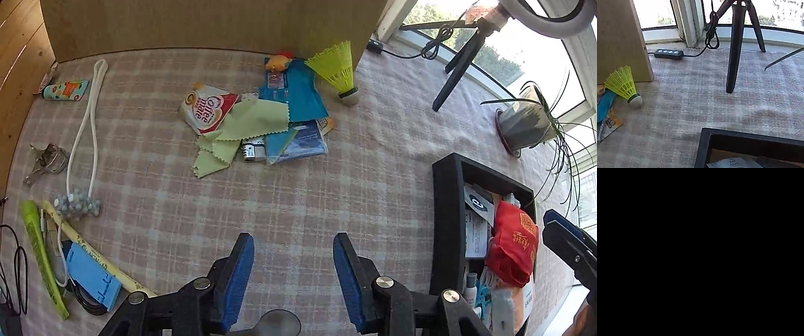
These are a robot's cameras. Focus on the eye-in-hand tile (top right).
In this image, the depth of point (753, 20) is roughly 35.8 cm.
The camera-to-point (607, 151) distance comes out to 30.0 cm.
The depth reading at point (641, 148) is 30.0 cm.
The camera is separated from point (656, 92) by 38.0 cm.
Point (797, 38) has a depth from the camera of 44.9 cm.
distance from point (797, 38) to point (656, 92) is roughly 36.9 cm
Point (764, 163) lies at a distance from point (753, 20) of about 25.4 cm.
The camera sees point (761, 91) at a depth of 36.3 cm.
